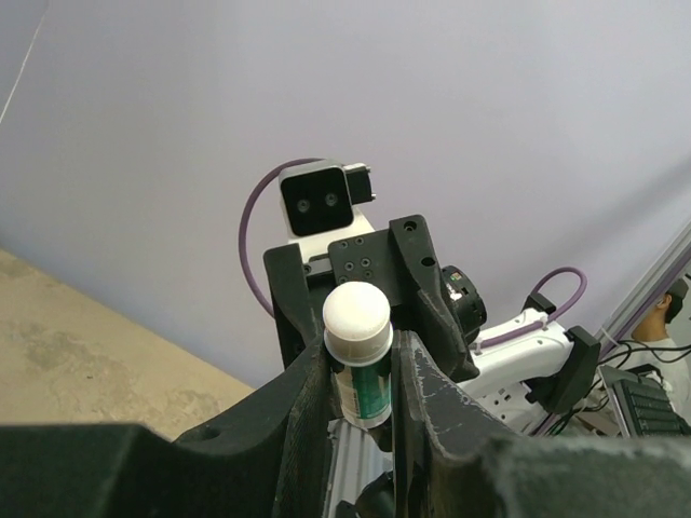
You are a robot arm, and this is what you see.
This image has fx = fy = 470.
the green-and-white glue stick at pixel (x=360, y=362) distance from lens:
0.124 metres
the point at (x=532, y=342) distance from lens:
0.456 metres
the point at (x=77, y=131) distance from lens:
0.788 metres
the point at (x=280, y=31) distance from lens:
0.713 metres
the point at (x=528, y=79) distance from lens:
0.686 metres
